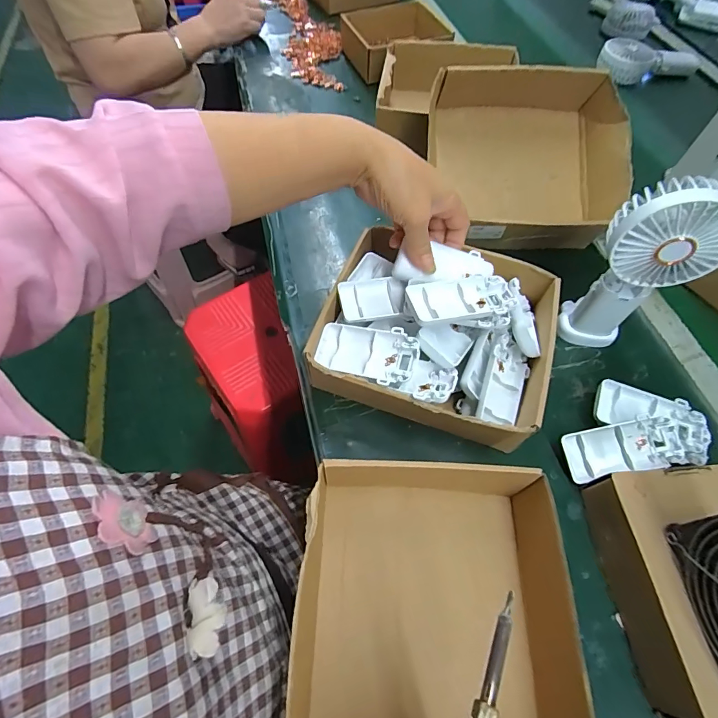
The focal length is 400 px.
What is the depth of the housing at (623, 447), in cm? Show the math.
Endpoints: (562, 450), (686, 424)
True size ≈ 11.5 cm
Apparent size = √((686 − 562)² + (450 − 424)²) = 127 px
Depth = focal length × true size / apparent size = 400 × 11.5 / 127 = 36.2 cm
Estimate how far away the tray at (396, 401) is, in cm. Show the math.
Endpoints: (327, 297), (551, 373)
True size ≈ 23.6 cm
Apparent size = √((551 − 327)² + (373 − 297)²) = 237 px
Depth = focal length × true size / apparent size = 400 × 23.6 / 237 = 39.8 cm
